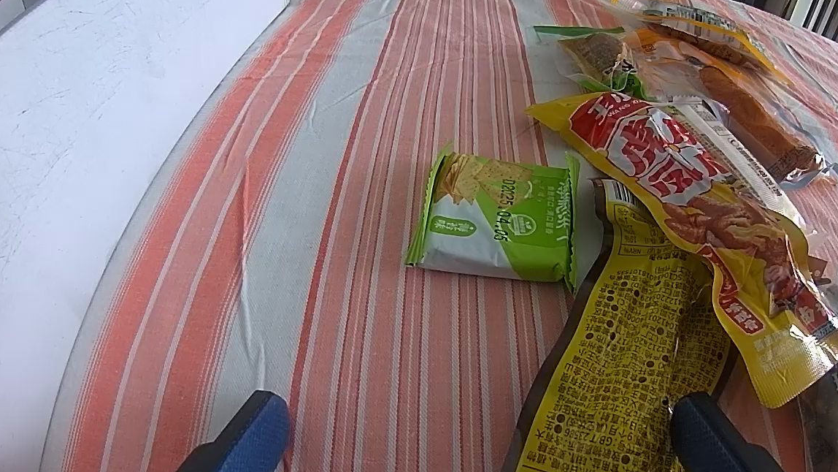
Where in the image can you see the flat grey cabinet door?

no flat grey cabinet door in this image

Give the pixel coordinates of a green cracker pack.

(497,221)

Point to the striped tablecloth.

(398,56)

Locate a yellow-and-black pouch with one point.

(618,407)

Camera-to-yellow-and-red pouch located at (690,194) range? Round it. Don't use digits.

fourteen centimetres

